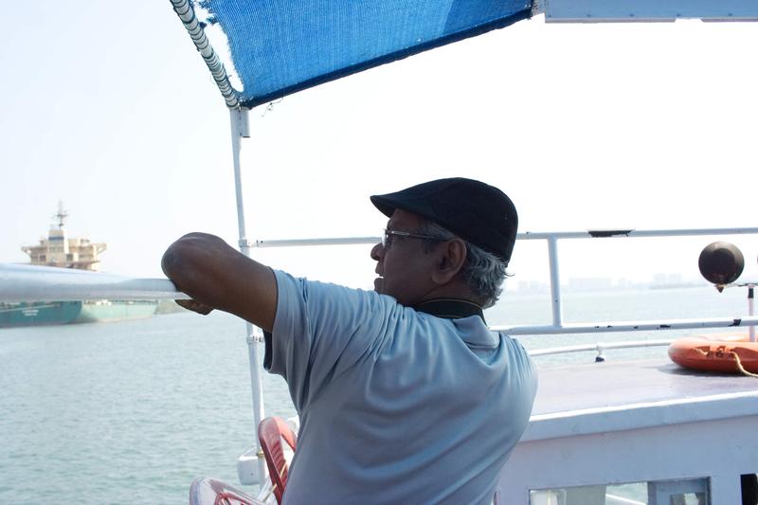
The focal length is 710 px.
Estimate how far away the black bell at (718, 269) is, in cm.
377.1
